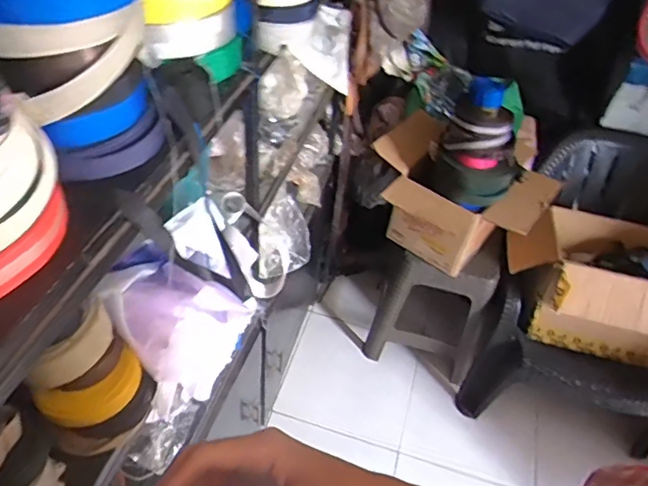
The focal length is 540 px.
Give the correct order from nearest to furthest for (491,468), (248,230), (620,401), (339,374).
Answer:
(248,230), (620,401), (491,468), (339,374)

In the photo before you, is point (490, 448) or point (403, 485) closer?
point (403, 485)

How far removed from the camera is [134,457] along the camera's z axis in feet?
2.637

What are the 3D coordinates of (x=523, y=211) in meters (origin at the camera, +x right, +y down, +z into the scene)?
(0.479, -0.076, 1.287)

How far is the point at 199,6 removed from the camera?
589 mm

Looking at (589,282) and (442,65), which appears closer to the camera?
(589,282)

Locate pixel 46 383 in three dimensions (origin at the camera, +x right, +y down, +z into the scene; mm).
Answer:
(-277, 140, 535)

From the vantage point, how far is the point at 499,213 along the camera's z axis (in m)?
1.264

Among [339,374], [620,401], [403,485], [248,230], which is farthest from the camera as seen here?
[339,374]

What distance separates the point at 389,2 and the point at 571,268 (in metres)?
0.783

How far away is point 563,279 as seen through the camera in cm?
136.1

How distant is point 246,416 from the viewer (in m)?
1.249

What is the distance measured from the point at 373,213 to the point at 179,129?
4.548ft

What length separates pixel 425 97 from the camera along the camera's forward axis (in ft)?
5.586

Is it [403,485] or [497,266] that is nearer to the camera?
[403,485]

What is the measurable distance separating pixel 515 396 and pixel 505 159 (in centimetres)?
71.8

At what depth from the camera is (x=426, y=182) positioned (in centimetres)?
135.6

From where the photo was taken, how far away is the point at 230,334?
0.751m

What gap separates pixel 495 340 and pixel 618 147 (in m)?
0.701

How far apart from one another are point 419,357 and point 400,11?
105.3cm

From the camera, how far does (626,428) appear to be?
1.507m

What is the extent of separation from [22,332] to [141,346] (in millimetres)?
196

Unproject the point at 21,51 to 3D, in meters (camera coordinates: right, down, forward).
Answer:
(-0.234, -0.148, 0.415)
